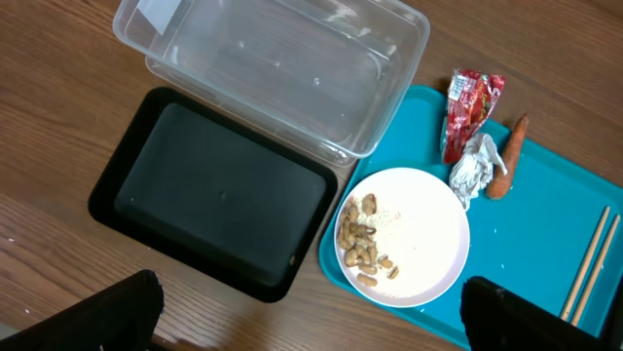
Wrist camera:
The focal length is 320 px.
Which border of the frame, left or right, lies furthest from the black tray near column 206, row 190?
Right
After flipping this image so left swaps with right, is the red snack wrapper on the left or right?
Left
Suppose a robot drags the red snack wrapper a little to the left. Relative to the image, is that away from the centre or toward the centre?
Toward the centre
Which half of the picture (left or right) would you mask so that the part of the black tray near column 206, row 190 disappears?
Left
